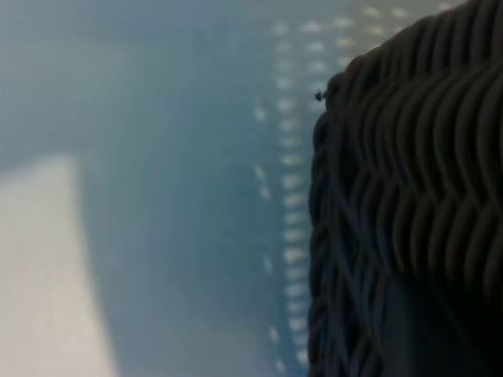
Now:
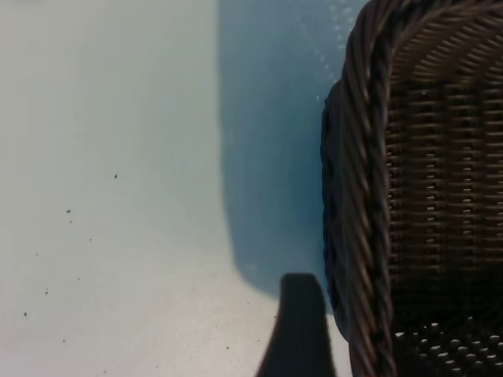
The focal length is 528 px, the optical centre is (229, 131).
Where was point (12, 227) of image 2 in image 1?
out of view
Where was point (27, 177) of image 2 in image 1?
out of view
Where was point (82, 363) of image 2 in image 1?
out of view
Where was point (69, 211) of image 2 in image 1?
out of view
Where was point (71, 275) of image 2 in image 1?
out of view
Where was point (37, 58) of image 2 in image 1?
out of view
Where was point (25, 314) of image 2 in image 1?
out of view
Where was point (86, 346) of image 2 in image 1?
out of view
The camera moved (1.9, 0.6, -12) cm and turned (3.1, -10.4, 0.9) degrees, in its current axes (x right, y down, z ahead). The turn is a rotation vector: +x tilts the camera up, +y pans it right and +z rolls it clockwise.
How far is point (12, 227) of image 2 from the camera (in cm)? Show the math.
Same point in image 1: out of view, so can't triangulate
Depth by eye ≈ 21.7 cm
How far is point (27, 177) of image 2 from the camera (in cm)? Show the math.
Same point in image 1: out of view, so can't triangulate
Depth by eye ≈ 21.8 cm
